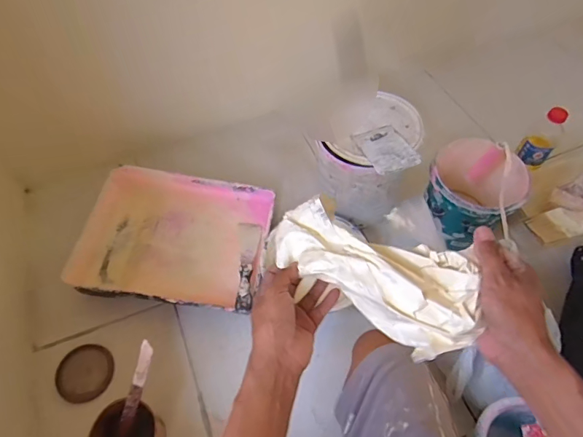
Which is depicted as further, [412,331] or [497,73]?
[497,73]

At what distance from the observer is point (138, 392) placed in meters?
0.617

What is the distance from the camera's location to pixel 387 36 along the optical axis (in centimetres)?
123.7

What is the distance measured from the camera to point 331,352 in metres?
0.716

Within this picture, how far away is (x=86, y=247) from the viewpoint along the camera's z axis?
32.74 inches

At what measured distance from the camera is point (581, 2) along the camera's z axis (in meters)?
1.370

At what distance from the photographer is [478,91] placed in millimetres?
1596

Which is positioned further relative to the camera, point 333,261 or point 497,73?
point 497,73

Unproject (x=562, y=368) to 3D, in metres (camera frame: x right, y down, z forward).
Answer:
(0.215, 0.119, 0.335)

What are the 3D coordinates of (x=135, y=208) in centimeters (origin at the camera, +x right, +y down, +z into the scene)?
(-34.6, -2.2, 90.2)

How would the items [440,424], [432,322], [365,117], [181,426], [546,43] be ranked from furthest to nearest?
[546,43]
[365,117]
[181,426]
[440,424]
[432,322]

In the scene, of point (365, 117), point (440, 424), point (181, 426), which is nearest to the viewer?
point (440, 424)

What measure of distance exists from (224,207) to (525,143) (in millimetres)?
632

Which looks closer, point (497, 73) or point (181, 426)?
point (181, 426)

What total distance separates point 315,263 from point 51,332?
0.647 m

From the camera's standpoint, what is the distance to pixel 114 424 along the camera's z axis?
1.999 feet

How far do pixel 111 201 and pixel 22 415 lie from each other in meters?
0.428

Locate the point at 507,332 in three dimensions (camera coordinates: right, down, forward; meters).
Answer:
(0.181, 0.096, 0.352)

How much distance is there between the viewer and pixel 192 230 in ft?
2.814

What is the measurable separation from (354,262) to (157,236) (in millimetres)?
570

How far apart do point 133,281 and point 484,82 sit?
1.456 m

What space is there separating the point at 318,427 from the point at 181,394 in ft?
0.776

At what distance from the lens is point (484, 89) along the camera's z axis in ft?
5.221
